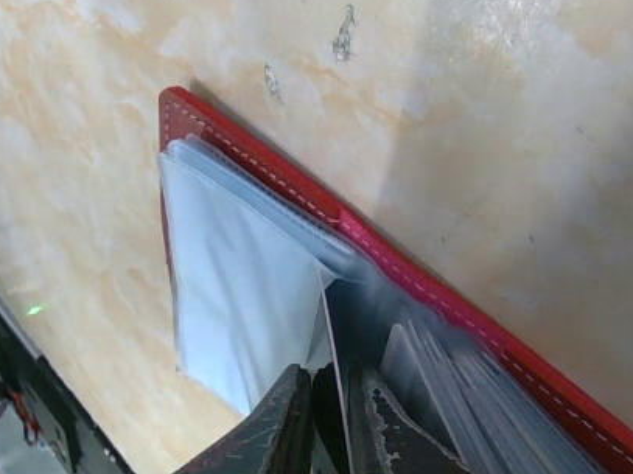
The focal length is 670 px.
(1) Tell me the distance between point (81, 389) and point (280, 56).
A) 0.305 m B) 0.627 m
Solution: A) 0.305 m
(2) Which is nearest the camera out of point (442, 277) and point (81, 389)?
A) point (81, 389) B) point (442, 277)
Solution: B) point (442, 277)
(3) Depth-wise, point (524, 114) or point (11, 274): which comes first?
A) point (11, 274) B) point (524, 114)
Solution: B) point (524, 114)
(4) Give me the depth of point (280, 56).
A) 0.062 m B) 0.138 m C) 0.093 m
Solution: B) 0.138 m
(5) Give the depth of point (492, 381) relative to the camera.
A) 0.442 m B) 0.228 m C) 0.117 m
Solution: C) 0.117 m
